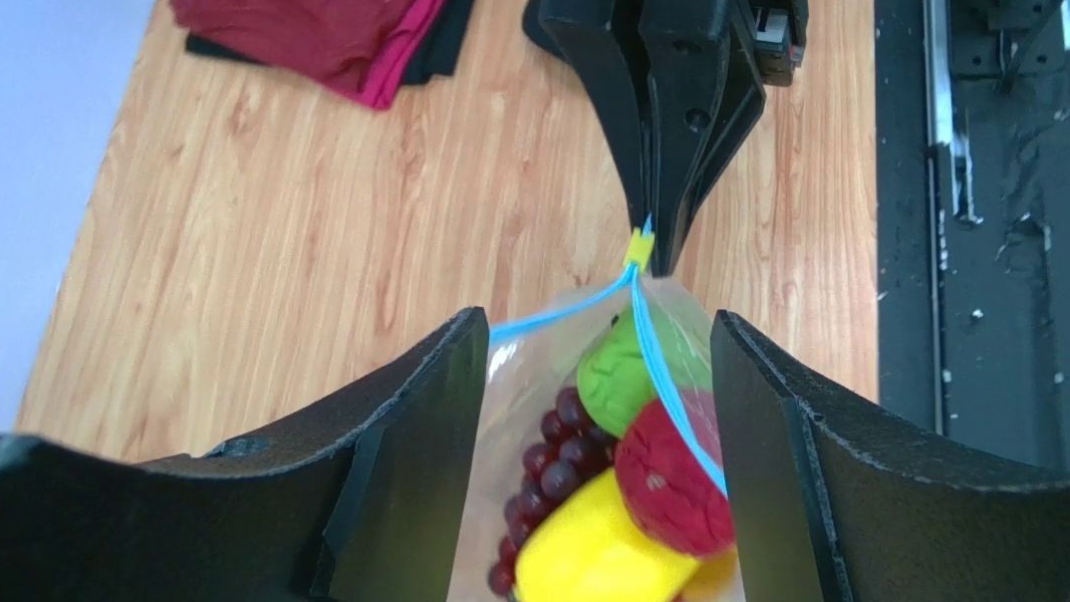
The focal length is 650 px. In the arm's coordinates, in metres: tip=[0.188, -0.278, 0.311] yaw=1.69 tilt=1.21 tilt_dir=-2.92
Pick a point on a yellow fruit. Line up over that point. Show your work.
Yellow fruit: at (591, 560)
Going straight down, the gripper lands at: (673, 383)
Error right in the picture: about -0.047 m
Error up in the picture: about -0.071 m
Picture right, in the arm's axes = (cos(yaw), sin(yaw)) = (cos(1.69), sin(1.69)) = (-0.119, 0.993)
Picture up, in the arm's axes = (-sin(yaw), cos(yaw)) = (-0.993, -0.119)
Move = error right * picture right + error up * picture up = -0.047 * (-0.119, 0.993) + (-0.071) * (-0.993, -0.119) = (0.076, -0.038) m
New position = tip + move = (0.188, -0.278) + (0.076, -0.038) = (0.264, -0.316) m
Length of the move = sqrt(0.076^2 + (-0.038)^2) = 0.085 m
Already lined up (within 0.02 m)? 0.085 >= 0.02, so no
